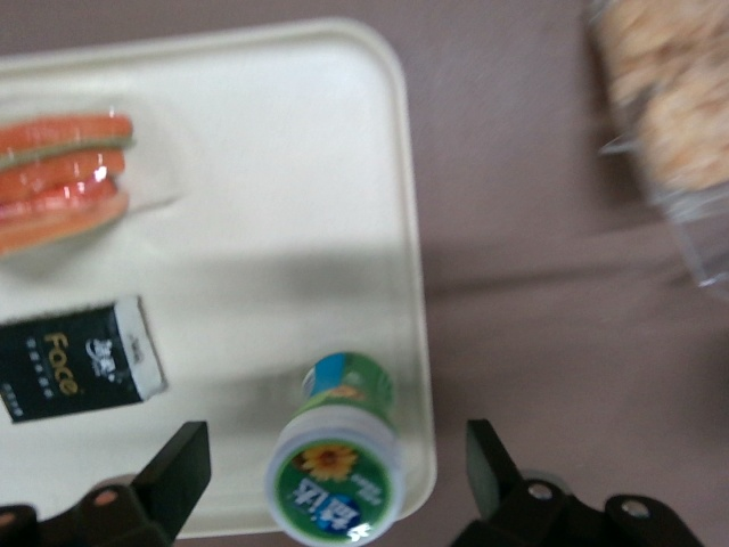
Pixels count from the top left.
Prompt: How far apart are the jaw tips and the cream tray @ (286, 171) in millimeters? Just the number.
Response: 131

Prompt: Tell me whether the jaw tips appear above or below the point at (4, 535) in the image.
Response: above

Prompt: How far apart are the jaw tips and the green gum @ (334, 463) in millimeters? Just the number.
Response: 21

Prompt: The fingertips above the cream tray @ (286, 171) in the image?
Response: no

